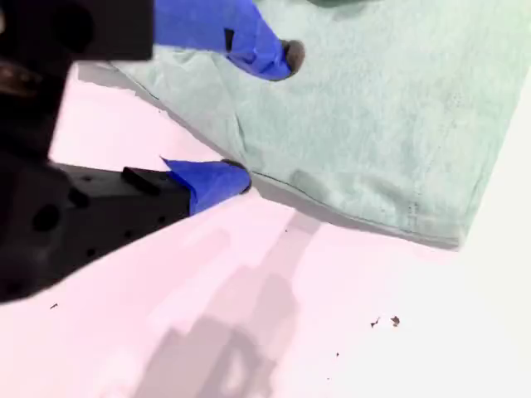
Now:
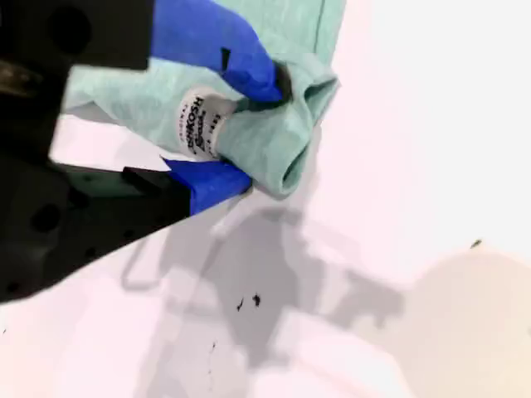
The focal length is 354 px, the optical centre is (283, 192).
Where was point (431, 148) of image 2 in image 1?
out of view
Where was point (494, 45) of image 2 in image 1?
out of view
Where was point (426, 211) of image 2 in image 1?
out of view
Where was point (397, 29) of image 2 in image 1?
out of view
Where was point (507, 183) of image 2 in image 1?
out of view
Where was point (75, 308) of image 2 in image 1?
[151, 306]
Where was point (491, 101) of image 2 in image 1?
out of view
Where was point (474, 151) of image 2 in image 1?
out of view
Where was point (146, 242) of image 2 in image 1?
[266, 257]
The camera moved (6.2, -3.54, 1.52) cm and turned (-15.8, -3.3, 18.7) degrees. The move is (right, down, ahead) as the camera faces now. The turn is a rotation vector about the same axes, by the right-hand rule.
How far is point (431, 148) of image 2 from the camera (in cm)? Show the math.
Match in image 1: out of view, so can't triangulate
Depth ~ 8.8 cm
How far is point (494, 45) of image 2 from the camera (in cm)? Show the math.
Match in image 1: out of view, so can't triangulate
Depth ~ 8.2 cm
